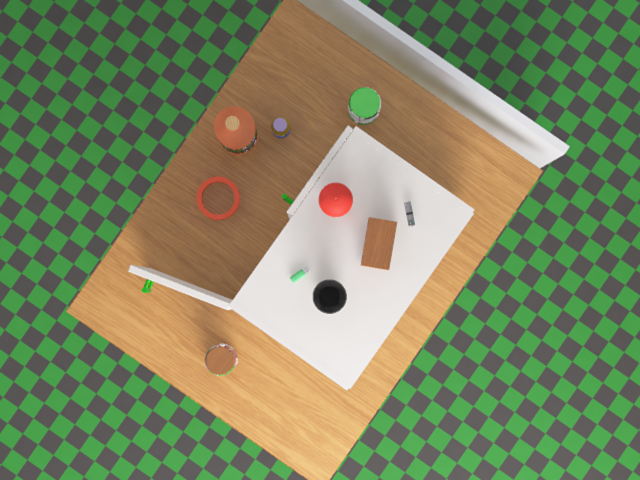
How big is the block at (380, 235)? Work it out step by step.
Actual span ≈ 9.9 cm
Endpoints: (375, 267), (383, 219)
Apparent span = √((383 - 375)² + (267 - 219)²) = 49 px
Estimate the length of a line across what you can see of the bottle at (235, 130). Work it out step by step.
Actual span ≈ 8.4 cm
Endpoints: (218, 139), (253, 122)
Apparent span = √((253 - 218)² + (139 - 122)²) = 39 px
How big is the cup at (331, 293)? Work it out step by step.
Actual span ≈ 6.9 cm
Endpoints: (317, 308), (341, 284)
Apparent span = √((341 - 317)² + (308 - 284)²) = 34 px
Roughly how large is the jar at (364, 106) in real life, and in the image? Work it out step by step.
Actual span ≈ 7.1 cm
Endpoints: (348, 106), (380, 106)
Apparent span = 380 - 348 = 32 px
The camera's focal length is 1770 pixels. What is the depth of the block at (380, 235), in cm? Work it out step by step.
Distance from the camera = focal length · actual span / apparent span = 1770 · 9.9 / 49 = 357.6 cm
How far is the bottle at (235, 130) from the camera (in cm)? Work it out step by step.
Distance from the camera = focal length · actual span / apparent span = 1770 · 8.4 / 39 = 381.2 cm
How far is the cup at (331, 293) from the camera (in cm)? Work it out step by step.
Distance from the camera = focal length · actual span / apparent span = 1770 · 6.9 / 34 = 359.2 cm
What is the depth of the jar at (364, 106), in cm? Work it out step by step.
Distance from the camera = focal length · actual span / apparent span = 1770 · 7.1 / 32 = 392.7 cm
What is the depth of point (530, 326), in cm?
498.6
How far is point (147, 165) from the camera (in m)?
5.000
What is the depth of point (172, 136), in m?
5.003
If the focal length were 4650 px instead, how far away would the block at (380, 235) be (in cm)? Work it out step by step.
Distance from the camera = focal length · actual span / apparent span = 4650 · 9.9 / 49 = 939.5 cm
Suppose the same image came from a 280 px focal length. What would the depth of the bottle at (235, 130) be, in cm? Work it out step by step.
Distance from the camera = focal length · actual span / apparent span = 280 · 8.4 / 39 = 60.3 cm
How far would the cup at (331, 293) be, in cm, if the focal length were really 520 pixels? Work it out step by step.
Distance from the camera = focal length · actual span / apparent span = 520 · 6.9 / 34 = 105.5 cm
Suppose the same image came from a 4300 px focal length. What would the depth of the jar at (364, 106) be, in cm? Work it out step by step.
Distance from the camera = focal length · actual span / apparent span = 4300 · 7.1 / 32 = 954.1 cm
